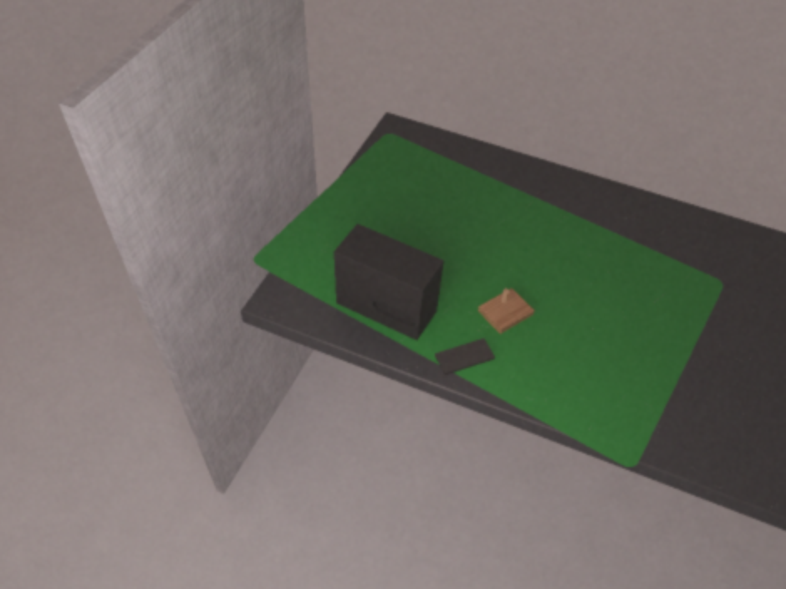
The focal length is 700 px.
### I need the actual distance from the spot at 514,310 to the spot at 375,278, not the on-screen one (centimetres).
~21.6 cm.

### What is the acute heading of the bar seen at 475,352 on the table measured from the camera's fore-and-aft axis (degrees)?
~66°.

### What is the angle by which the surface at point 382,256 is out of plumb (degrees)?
~90°.

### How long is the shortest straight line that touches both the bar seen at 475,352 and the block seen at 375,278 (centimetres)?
~3.4 cm.

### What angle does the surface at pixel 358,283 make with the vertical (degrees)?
~0°.

